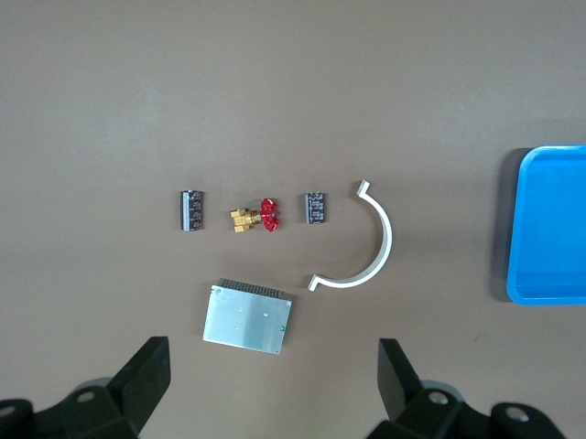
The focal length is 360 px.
How far away does the point at <314, 375> sit from the point where this was shot (inches)?
25.1 inches.
How far away does the point at <416, 303> sit from the point where this was shot (inches)?
24.2 inches.
How far back from the lens is the point at <489, 99> (inches)?
21.9 inches.
What's the distance from my viewpoint to the point at <40, 400> (inches)?
24.9 inches.
How much distance separates the camera from the point at <362, 374> (inches)?
25.1 inches.
the depth at the point at <23, 123> (inches)?
21.5 inches.
